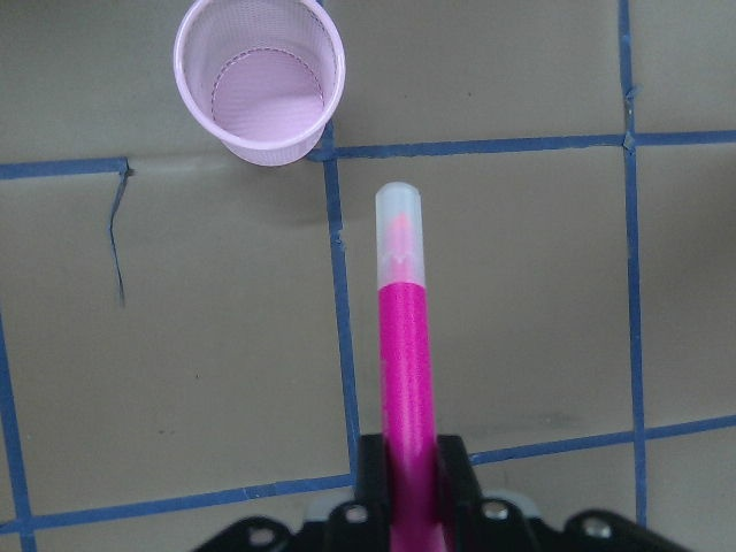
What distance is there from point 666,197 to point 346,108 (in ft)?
0.881

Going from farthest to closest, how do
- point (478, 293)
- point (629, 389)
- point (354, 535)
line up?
point (629, 389) → point (478, 293) → point (354, 535)

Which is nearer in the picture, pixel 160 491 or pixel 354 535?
pixel 354 535

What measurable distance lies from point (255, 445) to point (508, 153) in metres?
0.294

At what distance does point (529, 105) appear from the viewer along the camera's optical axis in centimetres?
41.2

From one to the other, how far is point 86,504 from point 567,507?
376 millimetres

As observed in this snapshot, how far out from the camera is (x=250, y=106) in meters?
0.377

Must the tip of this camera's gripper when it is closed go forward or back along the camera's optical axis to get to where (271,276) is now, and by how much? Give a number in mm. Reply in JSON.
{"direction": "forward", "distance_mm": 233}

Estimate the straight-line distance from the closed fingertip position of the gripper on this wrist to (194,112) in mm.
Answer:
215

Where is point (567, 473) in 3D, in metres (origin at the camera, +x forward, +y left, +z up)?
(0.443, -0.163, -0.163)

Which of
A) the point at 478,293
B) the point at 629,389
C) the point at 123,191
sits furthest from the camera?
the point at 629,389

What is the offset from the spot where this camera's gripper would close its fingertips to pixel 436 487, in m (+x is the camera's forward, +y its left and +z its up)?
(-0.018, -0.006, 0.001)

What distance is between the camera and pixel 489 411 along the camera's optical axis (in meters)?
0.428

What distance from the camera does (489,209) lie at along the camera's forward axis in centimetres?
41.4

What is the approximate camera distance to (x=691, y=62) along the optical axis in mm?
429

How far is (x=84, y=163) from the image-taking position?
0.368 meters

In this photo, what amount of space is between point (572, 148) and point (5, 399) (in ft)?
1.498

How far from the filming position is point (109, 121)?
1.207 feet

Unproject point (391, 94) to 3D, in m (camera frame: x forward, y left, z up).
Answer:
(0.395, -0.016, 0.134)

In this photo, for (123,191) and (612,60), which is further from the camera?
(612,60)

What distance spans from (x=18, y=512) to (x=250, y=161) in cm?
30.0

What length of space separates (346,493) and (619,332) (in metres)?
0.255

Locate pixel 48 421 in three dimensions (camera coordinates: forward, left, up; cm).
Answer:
(37.8, 22.8, -10.3)

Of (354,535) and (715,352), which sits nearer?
(354,535)

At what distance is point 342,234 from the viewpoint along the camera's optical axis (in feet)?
1.307

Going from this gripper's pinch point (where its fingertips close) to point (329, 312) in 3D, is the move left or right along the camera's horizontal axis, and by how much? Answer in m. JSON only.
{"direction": "left", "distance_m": 0.042}

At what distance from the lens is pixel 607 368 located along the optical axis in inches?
17.32
